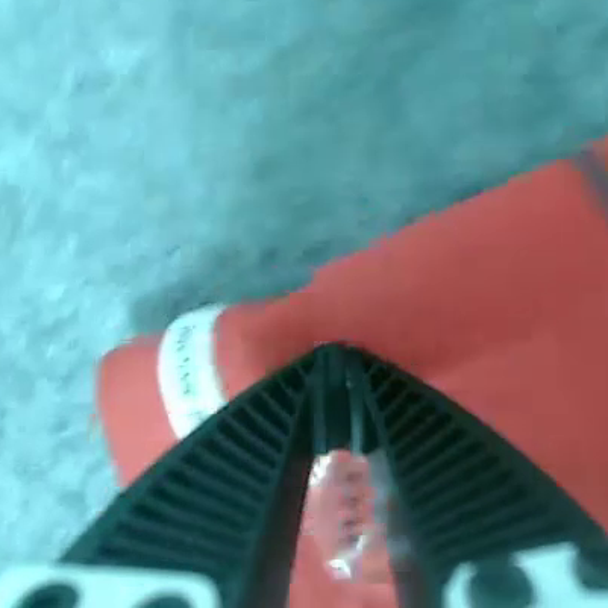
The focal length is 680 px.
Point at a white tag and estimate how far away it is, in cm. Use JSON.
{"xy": [185, 366], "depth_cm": 12.4}
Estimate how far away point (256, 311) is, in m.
0.128
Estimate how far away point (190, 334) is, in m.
0.126
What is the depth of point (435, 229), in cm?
12.4
